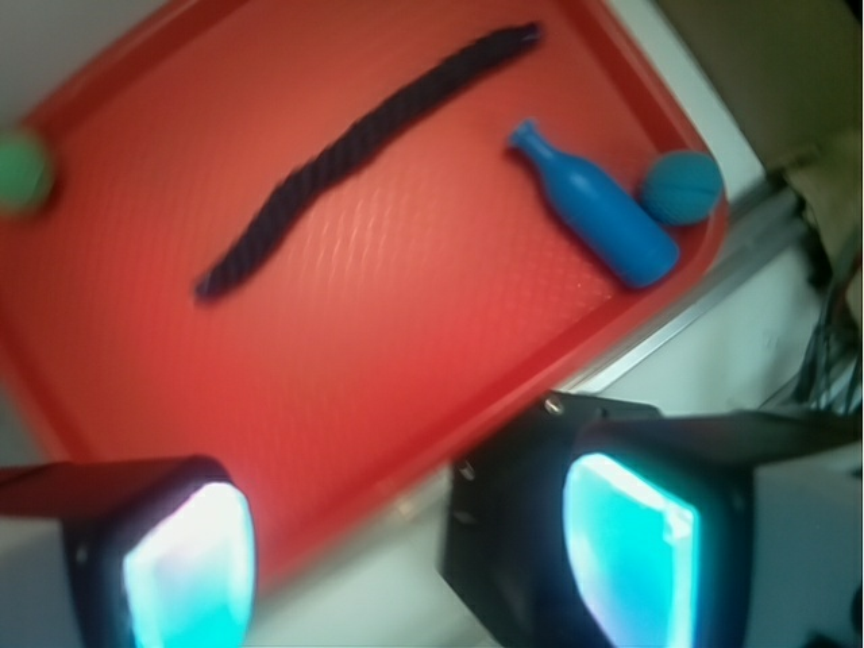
(1) To reach the bright blue plastic bottle, which way would the red tray at (427, 297) need to slide across the image, right or left?
Solution: right
(2) camera frame: the location of the teal ball at (682, 188) relative to the red tray at (427, 297), as left/right, up/down, forward/back distances?
Solution: 13.7 centimeters to the right; 5.7 centimeters up; 2.7 centimeters back
(3) width of the teal ball at (682, 188) less than 2 centimeters? Write 1 for yes and 0 for no.
Solution: 0
(4) Should the green ball at (24, 161) be slid right or left to be centred horizontally, assuming the camera doesn't move?
Solution: right
(5) Would a 7.2 centimeters gap between the fingers be too small for the bright blue plastic bottle? Write 1 for yes and 0 for no.
Solution: 0
(6) Which way, up or down in the image, would the red tray at (427, 297) have to slide to end up at the green ball at (24, 161)?
Solution: up
